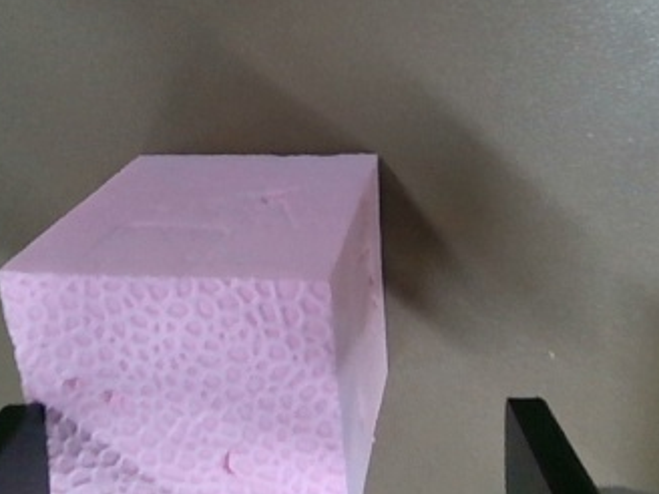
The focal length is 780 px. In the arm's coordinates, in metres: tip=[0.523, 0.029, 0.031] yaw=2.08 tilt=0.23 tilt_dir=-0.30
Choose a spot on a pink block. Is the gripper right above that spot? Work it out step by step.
Pink block: at (195, 318)
Going straight down, the gripper lands at: (277, 414)
Gap right in the picture ≈ -0.007 m
Gap up in the picture ≈ 0.036 m
Picture right, in the arm's axes = (cos(yaw), sin(yaw)) = (cos(2.08), sin(2.08)) = (-0.487, 0.873)
Picture up, in the arm's axes = (-sin(yaw), cos(yaw)) = (-0.873, -0.487)
Move = gap right × picture right + gap up × picture up = -0.007 × (-0.487, 0.873) + 0.036 × (-0.873, -0.487) = (-0.028, -0.024) m
Goal = tip + move = (0.523, 0.029) + (-0.028, -0.024) = (0.495, 0.005) m
Length of the move = √((-0.028)² + (-0.024)²) = 0.037 m
Lined up (within 0.02 m)? 0.037 ≥ 0.02, so no
